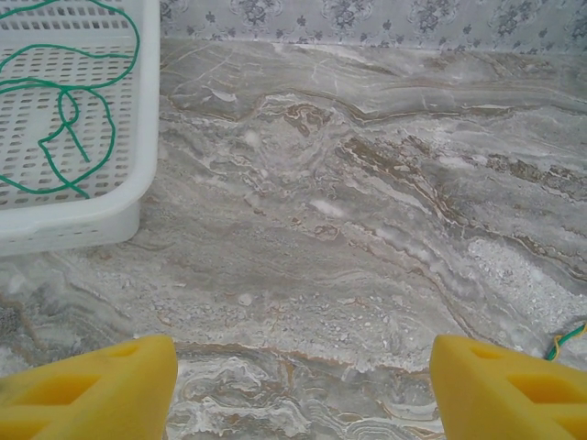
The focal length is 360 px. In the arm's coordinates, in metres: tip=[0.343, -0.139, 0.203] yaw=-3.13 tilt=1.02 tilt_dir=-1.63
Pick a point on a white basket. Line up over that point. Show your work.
White basket: pixel (58, 220)
Spot straight below the gripper: (272, 415)
Offset right in the image ≈ -0.125 m
Offset up in the image ≈ 0.082 m
Image right, in the arm's axes = (cos(yaw), sin(yaw)) = (cos(-3.13), sin(-3.13)) = (-1.000, -0.012)
Image up, in the arm's axes = (-sin(yaw), cos(yaw)) = (0.012, -1.000)
Move = offset right × image right + offset up × image up = -0.125 × (-1.000, -0.012) + 0.082 × (0.012, -1.000) = (0.126, -0.081) m
Goal = tip + move = (0.343, -0.139) + (0.126, -0.081) = (0.469, -0.220) m
Length of the move = √(0.126² + (-0.081)²) = 0.150 m
Lined up before moving (within 0.02 m)? 0.150 ≥ 0.02, so no
